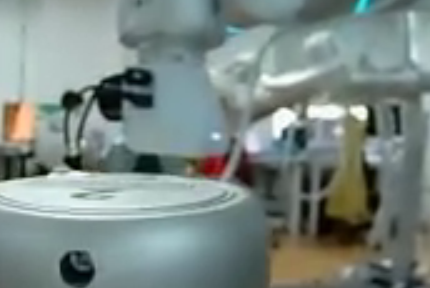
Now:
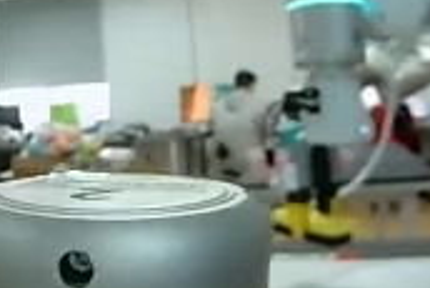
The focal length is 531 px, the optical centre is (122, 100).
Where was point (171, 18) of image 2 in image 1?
[3, 31]
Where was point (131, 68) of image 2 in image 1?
out of view
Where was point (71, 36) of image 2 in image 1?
out of view
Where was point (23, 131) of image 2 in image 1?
out of view
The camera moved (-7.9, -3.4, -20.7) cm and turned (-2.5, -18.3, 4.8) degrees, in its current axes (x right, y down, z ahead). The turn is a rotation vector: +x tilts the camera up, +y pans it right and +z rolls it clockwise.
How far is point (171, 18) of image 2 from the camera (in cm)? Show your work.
In image 1: (3, 31)
Lens distortion: small
With the camera's turn undone = (3, 31) rotated by (2.5, 18.3, -4.8) degrees = (168, 12)
Disparity in y = 12 - 18 = -6 px, too small to triangulate
Depth ≈ 553.6 cm
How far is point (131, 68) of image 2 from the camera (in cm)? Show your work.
In image 1: out of view, so can't triangulate
Depth ≈ 567.3 cm
